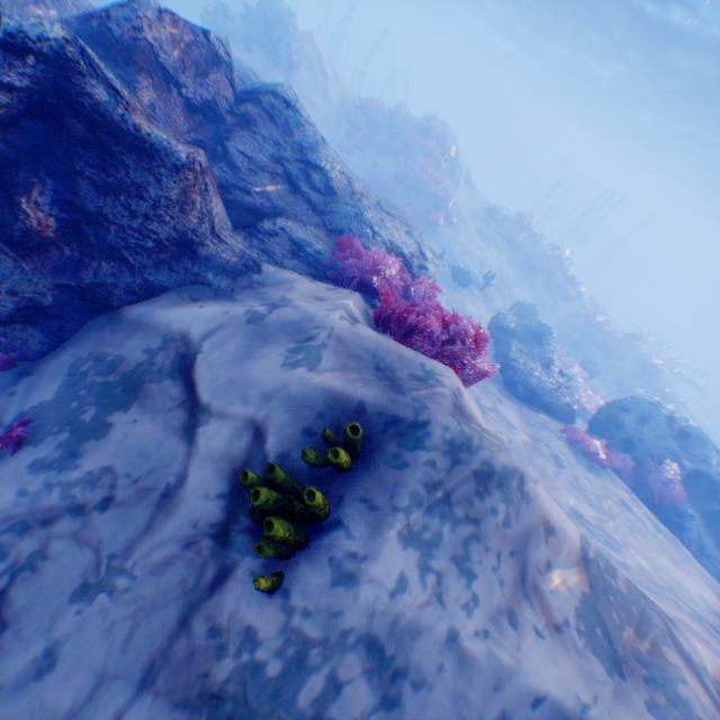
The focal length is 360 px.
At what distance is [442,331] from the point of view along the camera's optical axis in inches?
169

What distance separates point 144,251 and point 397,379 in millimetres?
3514

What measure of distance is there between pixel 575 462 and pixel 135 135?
9.99m

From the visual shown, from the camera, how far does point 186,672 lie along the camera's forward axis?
2.60 metres

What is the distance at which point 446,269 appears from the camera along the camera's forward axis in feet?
59.0

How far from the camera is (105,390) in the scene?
12.4ft

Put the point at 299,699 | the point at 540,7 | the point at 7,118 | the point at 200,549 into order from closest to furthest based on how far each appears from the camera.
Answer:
the point at 299,699 → the point at 200,549 → the point at 7,118 → the point at 540,7

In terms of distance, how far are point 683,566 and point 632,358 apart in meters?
17.5

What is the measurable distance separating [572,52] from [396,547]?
126 ft

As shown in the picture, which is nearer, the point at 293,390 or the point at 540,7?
the point at 293,390

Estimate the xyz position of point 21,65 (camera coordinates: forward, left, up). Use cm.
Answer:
(318, 299, 260)

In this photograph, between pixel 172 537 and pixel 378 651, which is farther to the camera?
pixel 172 537

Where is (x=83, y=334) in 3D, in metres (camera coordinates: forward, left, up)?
(4.40, 3.37, 0.31)

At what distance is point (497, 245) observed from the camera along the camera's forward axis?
21703 mm

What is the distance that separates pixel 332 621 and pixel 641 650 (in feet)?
9.06

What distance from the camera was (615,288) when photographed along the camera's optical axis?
50531 mm

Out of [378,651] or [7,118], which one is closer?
[378,651]

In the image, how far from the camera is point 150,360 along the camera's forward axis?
3902 mm

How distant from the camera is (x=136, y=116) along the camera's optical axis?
3.94 m

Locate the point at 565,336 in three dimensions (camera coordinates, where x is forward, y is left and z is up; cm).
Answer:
(2091, -1192, 134)

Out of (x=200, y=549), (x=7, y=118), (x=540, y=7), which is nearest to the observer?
(x=200, y=549)

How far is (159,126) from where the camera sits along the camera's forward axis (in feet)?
14.2

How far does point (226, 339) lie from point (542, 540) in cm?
357
